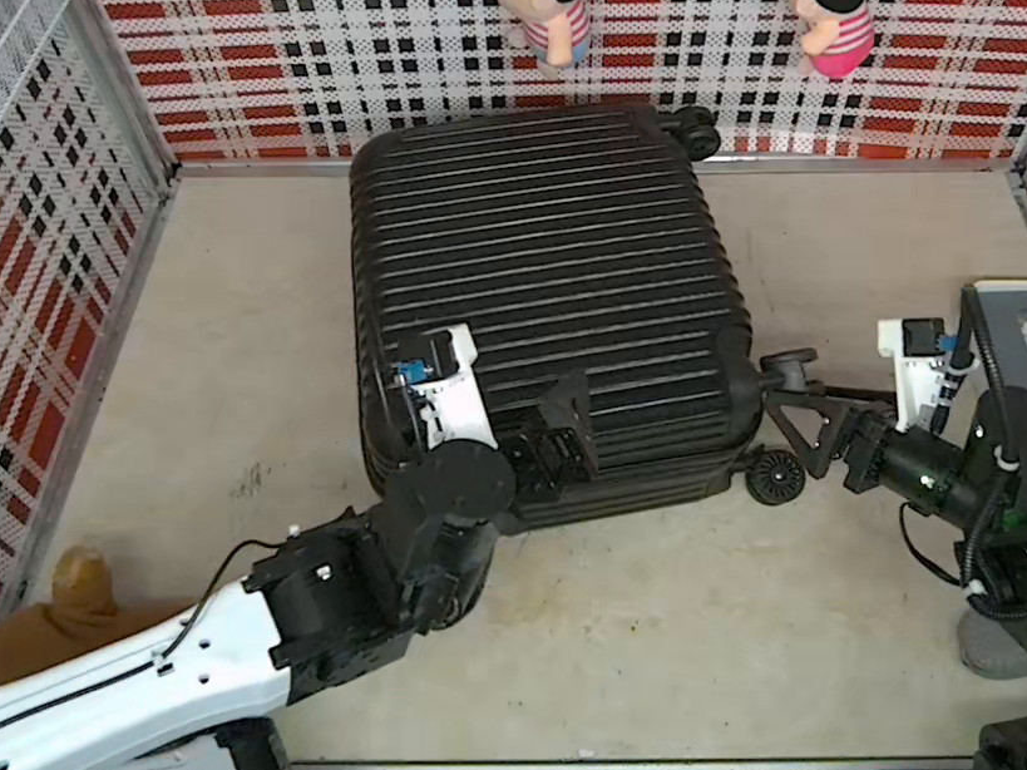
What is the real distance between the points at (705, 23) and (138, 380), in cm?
79.0
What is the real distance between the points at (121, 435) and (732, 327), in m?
0.668
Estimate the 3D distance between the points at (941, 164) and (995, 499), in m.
0.738
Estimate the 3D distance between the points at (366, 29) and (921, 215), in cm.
74.9
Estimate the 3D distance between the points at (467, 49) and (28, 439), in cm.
66.5
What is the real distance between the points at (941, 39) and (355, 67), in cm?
73.8
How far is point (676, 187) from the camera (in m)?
0.923
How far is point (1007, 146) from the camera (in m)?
1.258
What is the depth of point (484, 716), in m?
0.814
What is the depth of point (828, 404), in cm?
73.4
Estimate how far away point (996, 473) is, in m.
0.638
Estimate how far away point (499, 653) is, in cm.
84.5
